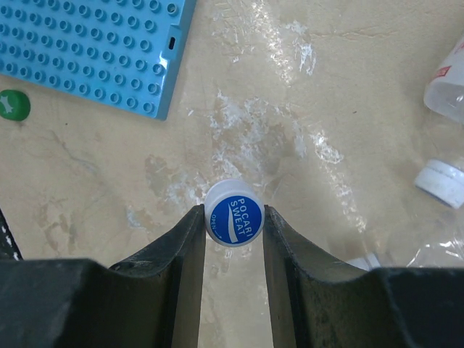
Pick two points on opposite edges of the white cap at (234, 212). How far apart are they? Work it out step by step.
Physical size ≈ 2.7 cm
Edges: (205, 212), (264, 212)
Apparent size = 264 − 205 = 59 px
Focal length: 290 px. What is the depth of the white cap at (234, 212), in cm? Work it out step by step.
Distance from the camera = focal length × physical size ÷ apparent size = 290 × 2.7 ÷ 59 = 13.3 cm
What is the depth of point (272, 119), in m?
0.236
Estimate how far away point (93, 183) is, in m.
0.275
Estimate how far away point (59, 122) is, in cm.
27.7
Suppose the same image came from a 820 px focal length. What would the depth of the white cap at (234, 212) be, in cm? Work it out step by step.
Distance from the camera = focal length × physical size ÷ apparent size = 820 × 2.7 ÷ 59 = 37.5 cm
